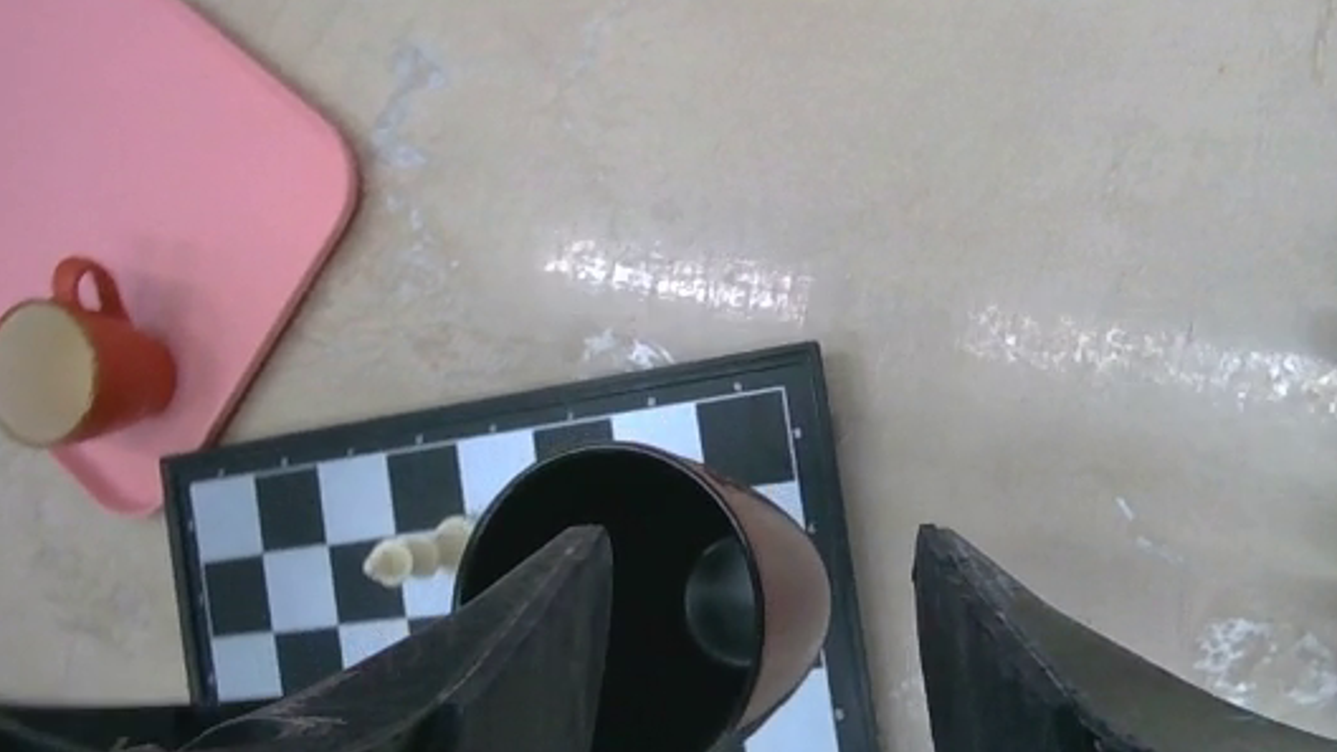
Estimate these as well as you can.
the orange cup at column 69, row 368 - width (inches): 2.7
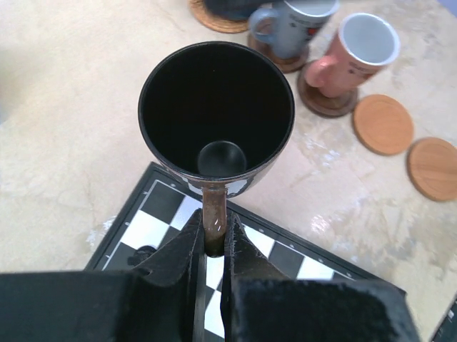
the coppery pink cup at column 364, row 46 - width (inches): 2.3
